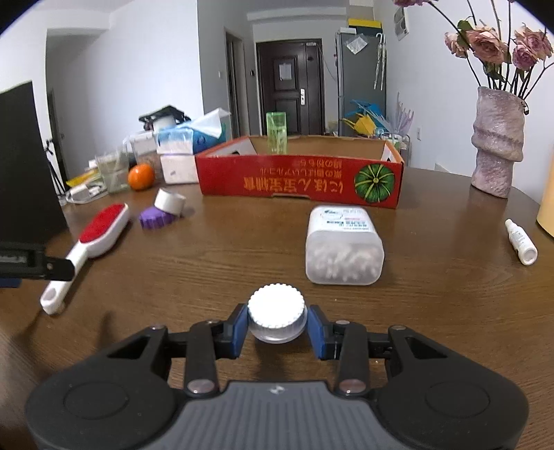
true distance point (65,164) to point (323,33) (millimetres) = 4835
point (420,137) distance from lens (millimetres) = 1474
deeper object, point (78,201) vs point (196,236) = point (78,201)
dist point (177,110) to point (420,137) (millimetres) = 1631
